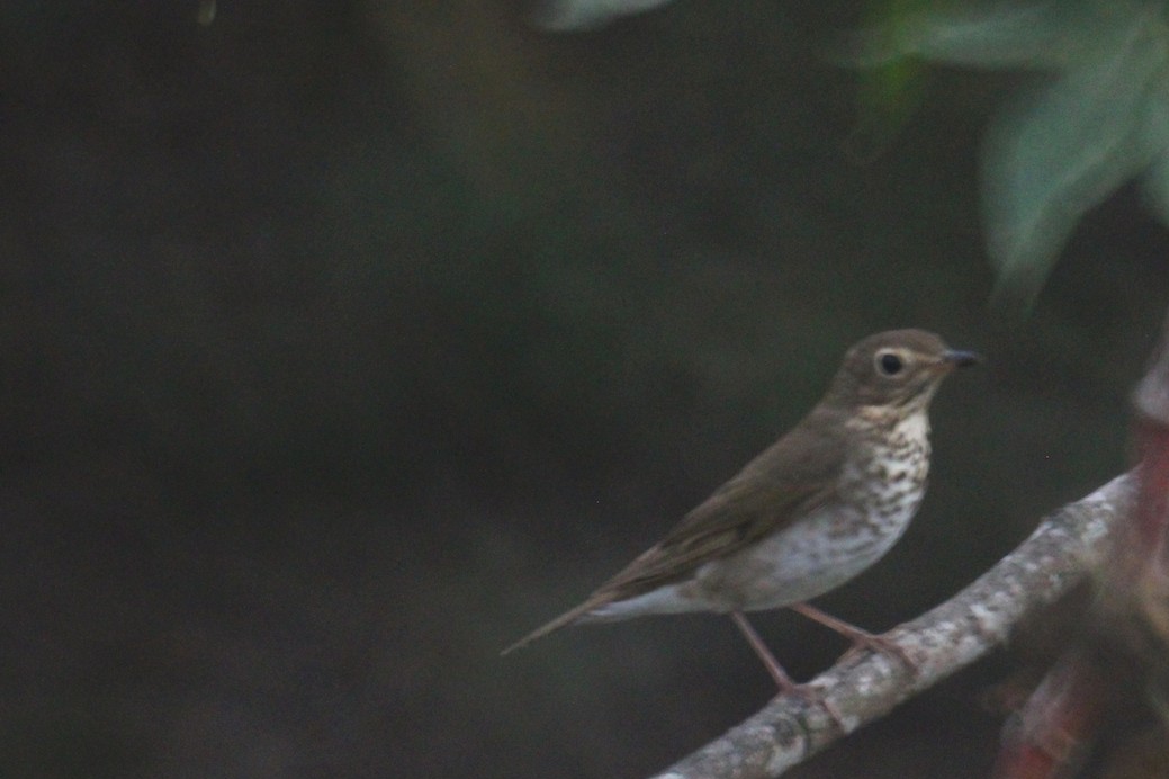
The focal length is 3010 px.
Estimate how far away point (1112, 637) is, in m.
0.424
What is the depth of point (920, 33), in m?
0.439
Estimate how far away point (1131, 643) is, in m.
0.423
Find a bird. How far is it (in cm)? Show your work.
Location: (798, 507)
Edges: (502, 653), (972, 352)
Apparent span = sqrt((972 - 502)^2 + (653 - 352)^2) = 558 px
Real span ≈ 17.0 cm
Distance from the camera = focal length * real span / apparent span = 3010 * 17.0 / 558 = 91.7 cm
